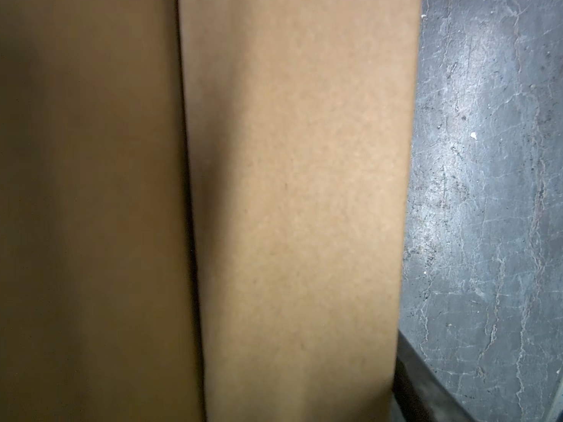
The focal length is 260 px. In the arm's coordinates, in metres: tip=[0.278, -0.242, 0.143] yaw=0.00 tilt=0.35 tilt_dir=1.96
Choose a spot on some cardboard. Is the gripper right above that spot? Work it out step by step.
Cardboard: pixel (298, 38)
Where the gripper would land: (317, 219)
Offset right in the image ~ 0.004 m
Offset up in the image ~ 0.083 m
Image right, in the arm's axes = (cos(yaw), sin(yaw)) = (cos(0.00), sin(0.00)) = (1.000, 0.000)
Image up, in the arm's axes = (-sin(yaw), cos(yaw)) = (0.000, 1.000)
Move = offset right * image right + offset up * image up = 0.004 * (1.000, 0.000) + 0.083 * (0.000, 1.000) = (0.004, 0.083) m
Target = tip + move = (0.278, -0.242) + (0.004, 0.083) = (0.282, -0.159) m
Length of the move = sqrt(0.004**2 + 0.083**2) = 0.083 m
Lined up (within 0.02 m)? 0.083 >= 0.02, so no
